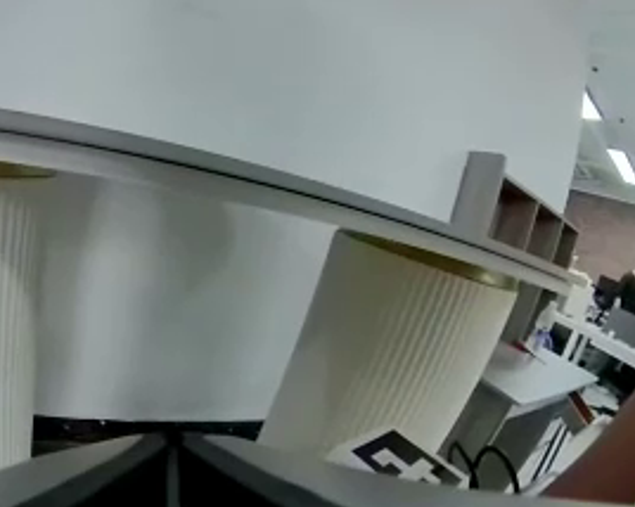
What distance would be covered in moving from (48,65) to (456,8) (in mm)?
1195

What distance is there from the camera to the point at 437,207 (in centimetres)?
119.4

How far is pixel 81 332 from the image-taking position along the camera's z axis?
638mm

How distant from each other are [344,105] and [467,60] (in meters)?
0.57

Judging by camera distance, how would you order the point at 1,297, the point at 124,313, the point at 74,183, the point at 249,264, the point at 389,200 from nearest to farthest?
the point at 1,297
the point at 74,183
the point at 124,313
the point at 249,264
the point at 389,200

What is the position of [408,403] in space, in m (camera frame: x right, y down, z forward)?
(0.131, 0.198, 0.489)

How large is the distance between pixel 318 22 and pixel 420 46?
36.0 centimetres

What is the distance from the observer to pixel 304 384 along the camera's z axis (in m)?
0.52

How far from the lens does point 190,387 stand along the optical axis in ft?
2.77

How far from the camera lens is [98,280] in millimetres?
636

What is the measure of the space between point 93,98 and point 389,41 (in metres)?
0.78

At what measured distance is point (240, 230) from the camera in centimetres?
80.9

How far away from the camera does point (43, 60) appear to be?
0.48 m

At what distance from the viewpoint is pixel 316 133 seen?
866 millimetres

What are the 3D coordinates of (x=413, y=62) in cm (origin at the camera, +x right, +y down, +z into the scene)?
(29.8, -52.8, 100.9)

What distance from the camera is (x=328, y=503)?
0.237ft

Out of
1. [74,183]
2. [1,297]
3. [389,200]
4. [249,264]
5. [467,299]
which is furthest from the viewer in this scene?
[389,200]

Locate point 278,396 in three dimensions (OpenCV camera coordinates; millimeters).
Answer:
(-54, 235, 574)

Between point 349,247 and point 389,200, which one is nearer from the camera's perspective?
point 349,247

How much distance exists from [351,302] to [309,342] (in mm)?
95

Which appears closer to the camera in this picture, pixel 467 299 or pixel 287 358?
pixel 467 299

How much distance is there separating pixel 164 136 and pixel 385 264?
49.2 centimetres

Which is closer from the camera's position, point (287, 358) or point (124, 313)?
point (124, 313)
